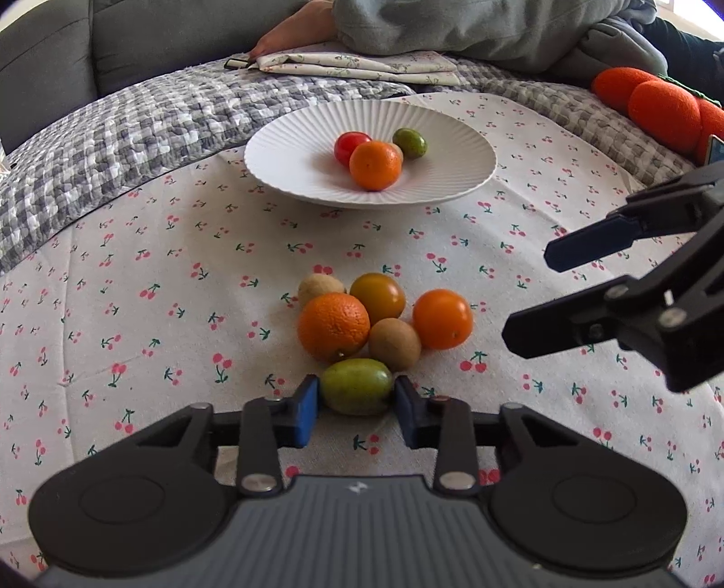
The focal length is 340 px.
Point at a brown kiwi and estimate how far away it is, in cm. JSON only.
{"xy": [395, 344], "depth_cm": 16.4}
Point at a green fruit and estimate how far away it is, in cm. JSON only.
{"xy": [356, 386], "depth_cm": 13.9}
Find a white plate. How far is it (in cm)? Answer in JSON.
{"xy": [290, 149], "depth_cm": 28.5}
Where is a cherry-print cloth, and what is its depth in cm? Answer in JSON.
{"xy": [136, 317], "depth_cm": 20.0}
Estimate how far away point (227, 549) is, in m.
0.042
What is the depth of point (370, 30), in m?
0.419
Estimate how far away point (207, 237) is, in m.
0.246
